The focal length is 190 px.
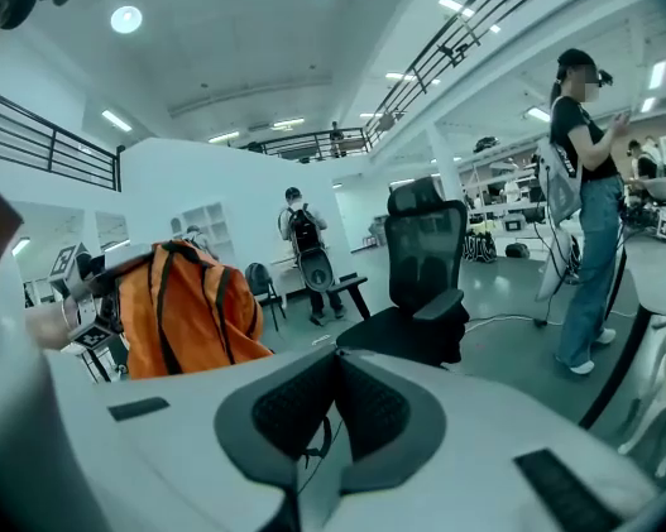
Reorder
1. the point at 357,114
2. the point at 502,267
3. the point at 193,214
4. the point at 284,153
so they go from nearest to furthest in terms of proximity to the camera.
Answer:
the point at 502,267
the point at 193,214
the point at 284,153
the point at 357,114

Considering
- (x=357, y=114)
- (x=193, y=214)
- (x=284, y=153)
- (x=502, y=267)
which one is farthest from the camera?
(x=357, y=114)

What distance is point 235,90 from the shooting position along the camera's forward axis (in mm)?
3966

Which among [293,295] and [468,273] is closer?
[468,273]

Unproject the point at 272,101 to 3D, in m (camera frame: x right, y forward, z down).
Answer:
(-2.068, 4.923, -5.476)

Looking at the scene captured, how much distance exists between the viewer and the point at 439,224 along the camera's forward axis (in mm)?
823

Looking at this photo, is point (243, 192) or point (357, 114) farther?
point (357, 114)

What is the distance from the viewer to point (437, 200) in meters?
0.775

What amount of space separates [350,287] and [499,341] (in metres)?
1.134

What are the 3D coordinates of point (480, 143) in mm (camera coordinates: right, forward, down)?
(2123, 1981, -1712)

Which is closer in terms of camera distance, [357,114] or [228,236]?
[228,236]

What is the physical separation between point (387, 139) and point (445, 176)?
5.928ft

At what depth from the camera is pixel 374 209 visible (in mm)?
5959

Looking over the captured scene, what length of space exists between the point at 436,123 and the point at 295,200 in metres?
2.715

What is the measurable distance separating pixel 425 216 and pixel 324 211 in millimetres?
2447

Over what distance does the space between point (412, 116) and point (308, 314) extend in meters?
3.743

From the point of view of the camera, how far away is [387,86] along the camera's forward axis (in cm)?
438.1

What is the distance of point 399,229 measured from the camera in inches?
40.99

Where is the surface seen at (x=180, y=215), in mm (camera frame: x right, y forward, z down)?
(-2424, 2475, -759)

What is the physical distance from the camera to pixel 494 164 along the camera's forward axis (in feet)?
6.448

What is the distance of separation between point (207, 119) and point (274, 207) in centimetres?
561.7

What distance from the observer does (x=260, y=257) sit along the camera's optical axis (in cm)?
287.8

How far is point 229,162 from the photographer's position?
8.794 feet
